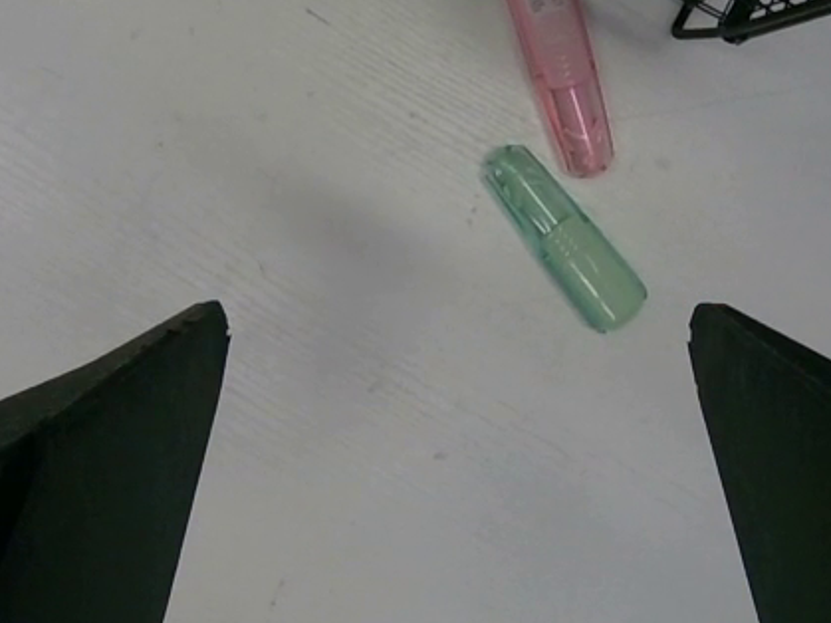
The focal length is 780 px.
Pushing a blind up over this picture from the bottom, which disappears first: the green cap at <566, 241> or the pink cap at <560, 70>?
(A) the green cap
(B) the pink cap
-> (A)
If a left-to-right scan line sweeps across the photo, does it pass the gripper before or after the green cap at <566, 241>?
(A) before
(B) after
-> (A)
If this photo were flipped top-to-bottom, on which side of centre would the green cap at <566, 241> be: right or left?
(A) left
(B) right
-> (B)
